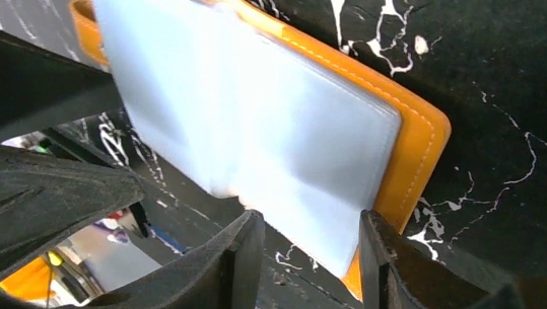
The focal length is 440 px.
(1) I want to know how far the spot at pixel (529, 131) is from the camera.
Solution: 0.099 m
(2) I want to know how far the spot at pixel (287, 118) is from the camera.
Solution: 0.149 m
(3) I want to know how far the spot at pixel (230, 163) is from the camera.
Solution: 0.190 m
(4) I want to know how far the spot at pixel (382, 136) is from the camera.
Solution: 0.122 m
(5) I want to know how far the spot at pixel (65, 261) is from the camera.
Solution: 0.817 m
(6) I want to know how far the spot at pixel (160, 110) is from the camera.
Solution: 0.198 m
